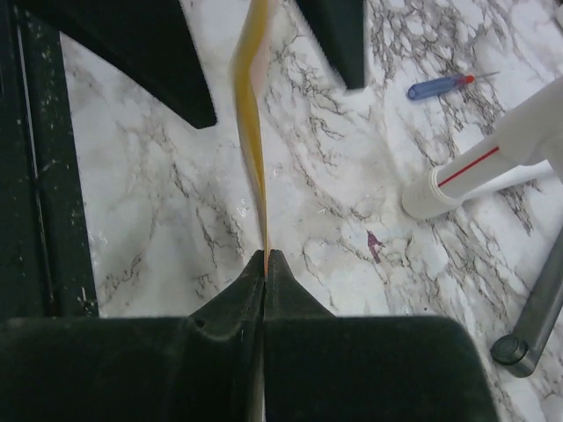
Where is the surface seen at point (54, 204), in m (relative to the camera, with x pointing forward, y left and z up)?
(0.239, 0.161, 0.006)

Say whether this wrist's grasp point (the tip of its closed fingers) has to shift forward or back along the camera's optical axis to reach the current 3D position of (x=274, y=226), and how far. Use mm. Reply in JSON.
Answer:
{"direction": "forward", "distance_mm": 120}

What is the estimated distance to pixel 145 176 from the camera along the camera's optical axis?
0.257 m

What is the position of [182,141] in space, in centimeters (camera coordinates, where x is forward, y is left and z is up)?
(27.4, 8.1, 5.8)

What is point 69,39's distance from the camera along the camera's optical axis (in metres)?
0.278

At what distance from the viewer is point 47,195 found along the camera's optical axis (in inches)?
9.45

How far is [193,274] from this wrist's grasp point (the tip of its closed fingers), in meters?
0.113

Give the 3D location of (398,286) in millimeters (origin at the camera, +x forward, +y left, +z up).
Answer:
(278, -92, -59)

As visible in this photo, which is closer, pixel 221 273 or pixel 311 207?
pixel 221 273

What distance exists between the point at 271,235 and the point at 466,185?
0.471ft

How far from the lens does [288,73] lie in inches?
12.67

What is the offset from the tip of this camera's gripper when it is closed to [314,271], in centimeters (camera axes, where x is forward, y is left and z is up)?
(11.6, -2.9, -2.5)

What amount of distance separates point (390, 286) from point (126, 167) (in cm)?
22.4

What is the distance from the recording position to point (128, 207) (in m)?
0.247

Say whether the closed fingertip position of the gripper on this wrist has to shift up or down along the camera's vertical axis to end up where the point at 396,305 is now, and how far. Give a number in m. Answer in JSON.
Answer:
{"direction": "down", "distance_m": 0.053}

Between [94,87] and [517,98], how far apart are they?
439 mm

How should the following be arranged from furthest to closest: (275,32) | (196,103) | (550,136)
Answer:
(275,32)
(550,136)
(196,103)

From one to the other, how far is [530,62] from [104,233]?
509 mm

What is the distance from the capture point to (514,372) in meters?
0.260

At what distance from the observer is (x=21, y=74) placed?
0.263 meters

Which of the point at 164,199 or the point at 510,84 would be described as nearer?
the point at 164,199

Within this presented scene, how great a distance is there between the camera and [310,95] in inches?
12.60

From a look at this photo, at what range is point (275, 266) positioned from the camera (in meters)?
0.119

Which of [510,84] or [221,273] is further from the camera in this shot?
[510,84]

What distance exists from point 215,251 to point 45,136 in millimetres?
152

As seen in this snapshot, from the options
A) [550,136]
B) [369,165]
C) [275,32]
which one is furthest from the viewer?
[275,32]

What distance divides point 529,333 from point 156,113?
1.131ft
